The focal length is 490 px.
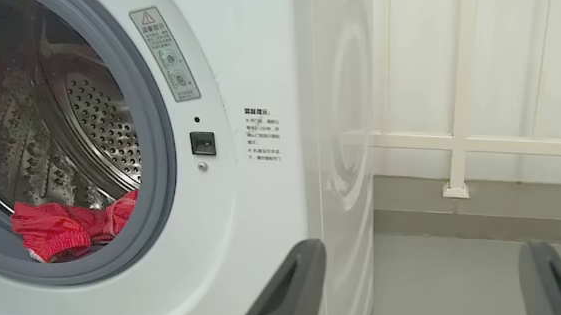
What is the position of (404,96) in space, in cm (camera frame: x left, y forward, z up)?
(-36.0, 144.2, 18.5)

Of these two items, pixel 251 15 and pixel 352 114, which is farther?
pixel 352 114

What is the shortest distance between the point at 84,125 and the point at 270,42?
65.1 cm

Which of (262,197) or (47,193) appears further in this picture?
(47,193)

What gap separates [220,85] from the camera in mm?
462

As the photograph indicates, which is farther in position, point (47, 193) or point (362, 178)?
point (47, 193)

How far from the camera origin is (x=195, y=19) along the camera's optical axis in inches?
17.79

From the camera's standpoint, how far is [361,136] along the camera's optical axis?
741mm

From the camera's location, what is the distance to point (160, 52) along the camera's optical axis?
0.493 m

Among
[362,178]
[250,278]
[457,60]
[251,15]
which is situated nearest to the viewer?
[251,15]

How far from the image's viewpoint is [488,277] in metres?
1.081

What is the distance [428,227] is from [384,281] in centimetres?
27.7

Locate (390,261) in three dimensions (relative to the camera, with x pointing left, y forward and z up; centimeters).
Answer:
(-26.6, 119.2, -25.9)

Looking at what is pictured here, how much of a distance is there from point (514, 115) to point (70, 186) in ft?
3.675

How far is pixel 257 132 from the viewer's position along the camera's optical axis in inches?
18.34

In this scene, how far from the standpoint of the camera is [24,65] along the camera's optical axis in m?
0.943

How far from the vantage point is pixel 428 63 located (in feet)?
4.563

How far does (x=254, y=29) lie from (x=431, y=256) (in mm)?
932

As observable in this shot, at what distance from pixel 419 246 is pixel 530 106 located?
533mm

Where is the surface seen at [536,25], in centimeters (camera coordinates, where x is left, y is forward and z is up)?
(-69.2, 127.4, 37.4)

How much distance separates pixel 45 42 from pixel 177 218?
55.5 cm

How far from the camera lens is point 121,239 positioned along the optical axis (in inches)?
22.34

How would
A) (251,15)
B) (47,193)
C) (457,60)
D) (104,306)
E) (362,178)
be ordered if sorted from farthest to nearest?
(457,60) > (47,193) > (362,178) > (104,306) > (251,15)
